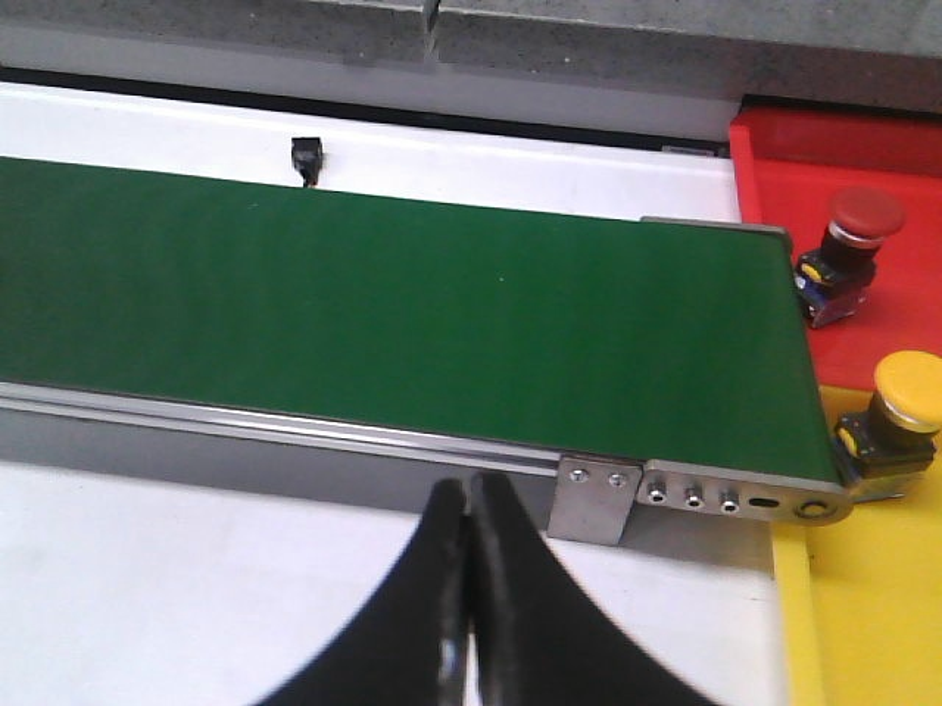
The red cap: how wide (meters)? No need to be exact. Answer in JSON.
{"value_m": 0.04}

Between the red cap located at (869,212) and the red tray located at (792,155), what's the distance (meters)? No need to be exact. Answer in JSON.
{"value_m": 0.17}

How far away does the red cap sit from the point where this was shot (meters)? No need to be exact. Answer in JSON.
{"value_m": 0.38}

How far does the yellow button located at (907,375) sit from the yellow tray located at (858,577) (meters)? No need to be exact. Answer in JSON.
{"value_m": 0.09}

